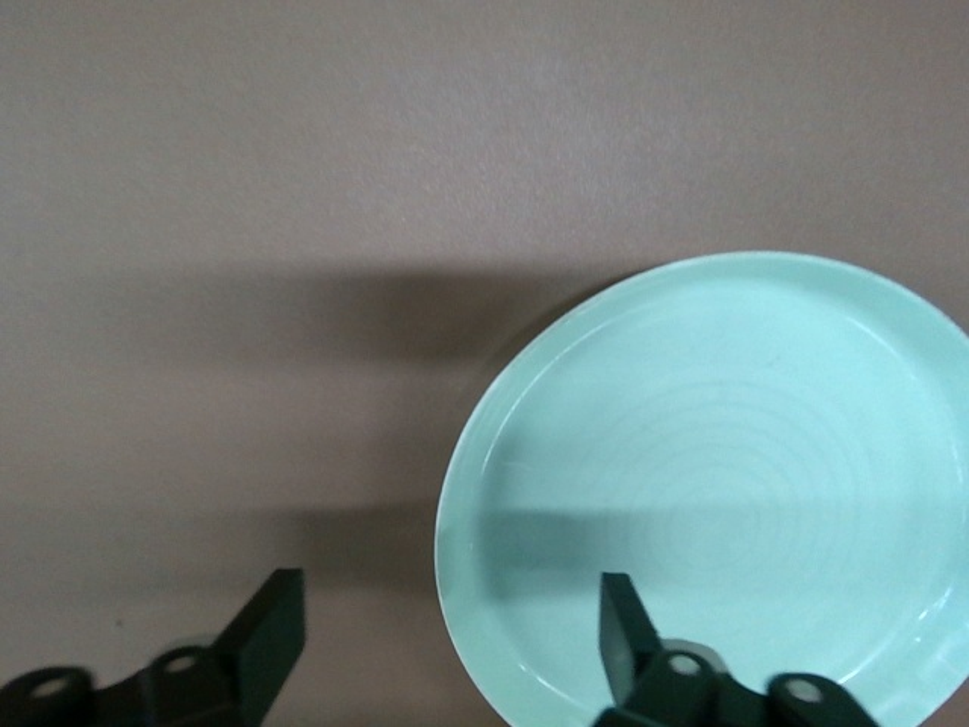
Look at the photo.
**Check: the mint-green round plate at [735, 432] lies to the left of the end effector? Return a boolean.**
False

**How far forward, along the gripper's axis, is the mint-green round plate from the tips of the jaws? Roughly is fine.**
0.03 meters ahead.

**Which vertical adjustment, up or down in the camera picture, aims the jaws straight at the mint-green round plate?**
Move the hand up.

